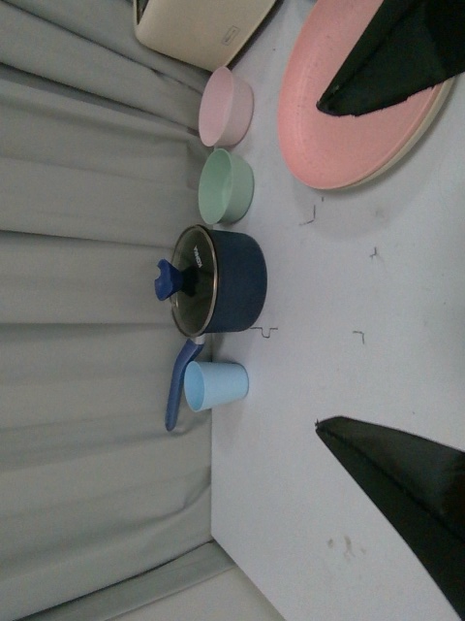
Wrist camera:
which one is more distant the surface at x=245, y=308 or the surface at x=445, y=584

surface at x=245, y=308

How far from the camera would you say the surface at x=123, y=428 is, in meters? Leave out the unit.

0.614

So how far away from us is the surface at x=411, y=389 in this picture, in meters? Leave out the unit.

0.369

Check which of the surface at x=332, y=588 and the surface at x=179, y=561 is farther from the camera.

surface at x=179, y=561

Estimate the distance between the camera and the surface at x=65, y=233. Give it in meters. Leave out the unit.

0.553

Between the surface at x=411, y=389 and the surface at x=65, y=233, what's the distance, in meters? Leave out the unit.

0.490

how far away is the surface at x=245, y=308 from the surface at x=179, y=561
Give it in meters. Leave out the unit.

0.455

